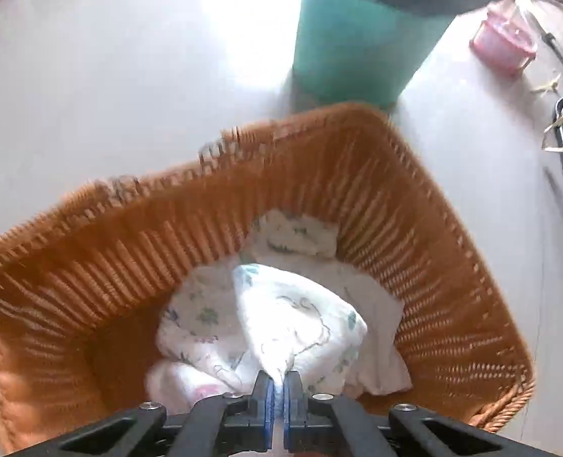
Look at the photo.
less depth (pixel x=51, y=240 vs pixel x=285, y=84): Pixel x=51, y=240.
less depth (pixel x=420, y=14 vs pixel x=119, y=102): Pixel x=420, y=14.
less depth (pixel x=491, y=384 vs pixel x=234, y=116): Pixel x=491, y=384.
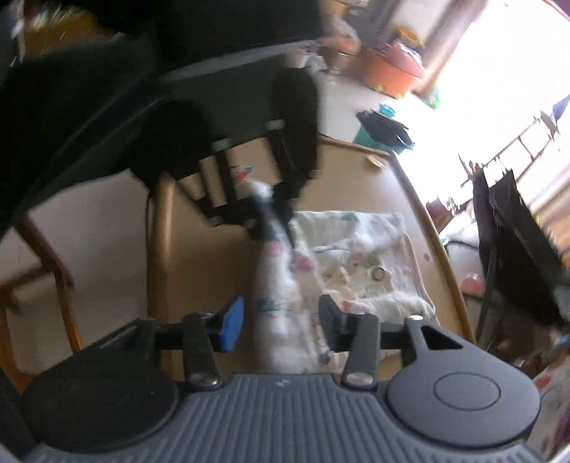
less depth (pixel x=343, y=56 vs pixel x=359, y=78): Pixel x=343, y=56.
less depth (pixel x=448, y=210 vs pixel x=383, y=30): Pixel x=448, y=210.
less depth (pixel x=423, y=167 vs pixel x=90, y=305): Pixel x=90, y=305.
